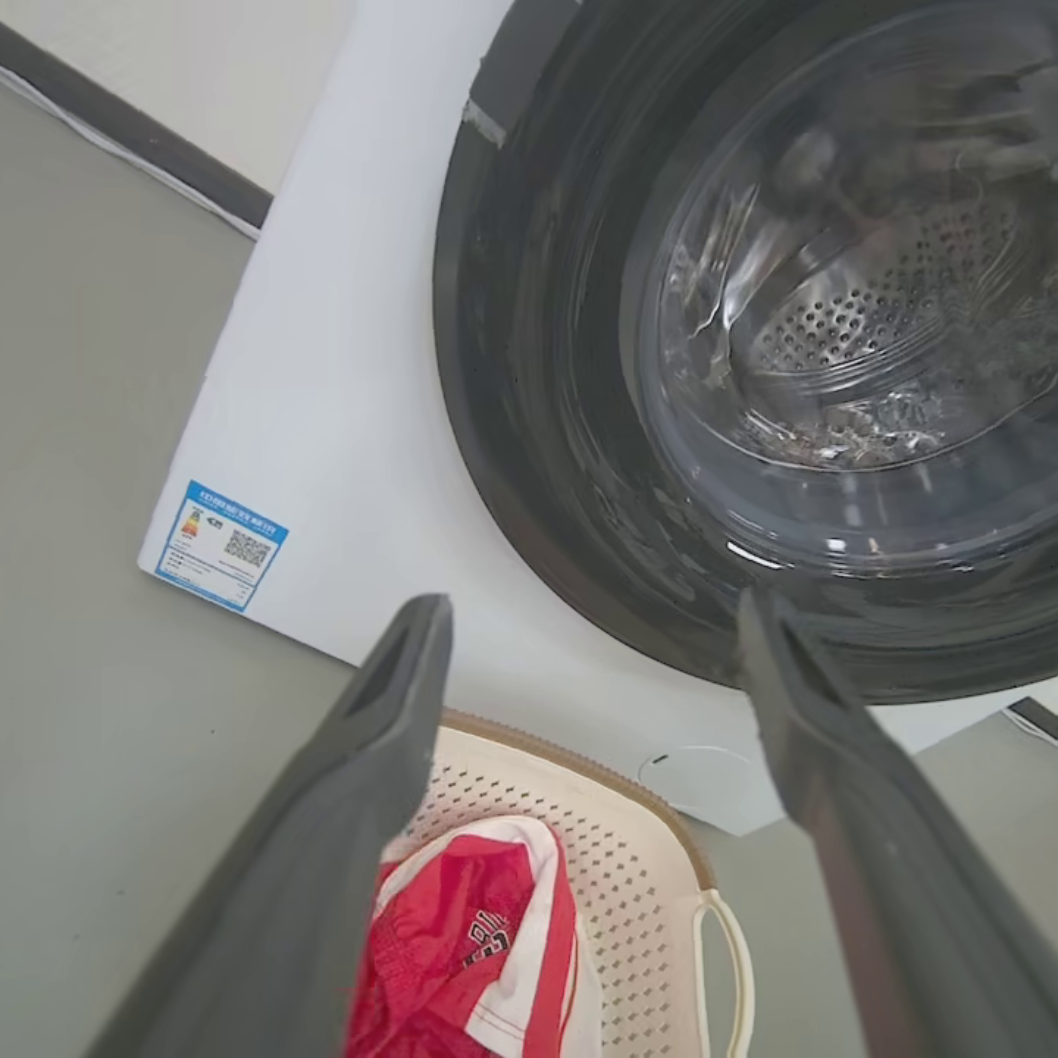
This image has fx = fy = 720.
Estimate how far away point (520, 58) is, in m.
0.29
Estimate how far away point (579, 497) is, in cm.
42.6
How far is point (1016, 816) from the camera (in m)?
1.10
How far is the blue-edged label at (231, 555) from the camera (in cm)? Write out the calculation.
Real size ≈ 6.6 cm
Edge pixels: (174, 527), (265, 572)
Size in pixels = √((265 - 174)² + (572 - 527)²) = 102 px
Distance from the camera = focal length × real size / size in pixels = 720 × 6.6 / 102 = 46.6 cm
